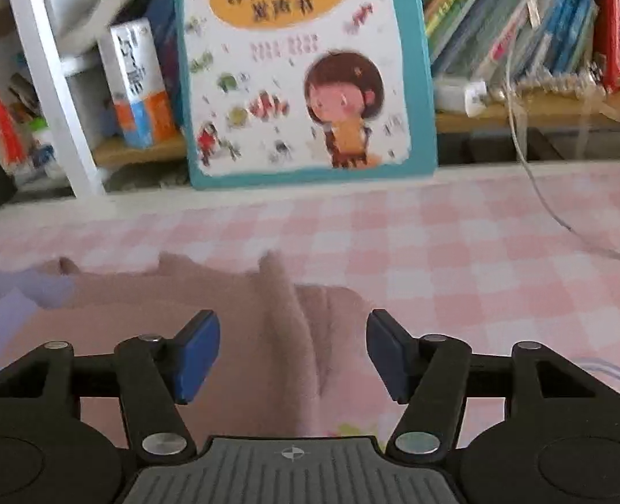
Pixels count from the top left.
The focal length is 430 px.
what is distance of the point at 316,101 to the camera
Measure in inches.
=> 14.7
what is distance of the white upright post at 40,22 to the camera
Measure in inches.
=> 14.8
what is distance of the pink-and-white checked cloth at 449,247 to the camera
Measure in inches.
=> 10.7
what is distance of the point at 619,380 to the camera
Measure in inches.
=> 6.2
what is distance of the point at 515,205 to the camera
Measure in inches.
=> 11.7
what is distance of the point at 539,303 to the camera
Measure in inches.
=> 8.3
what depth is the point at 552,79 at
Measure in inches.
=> 14.3
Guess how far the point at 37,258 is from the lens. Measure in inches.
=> 14.7
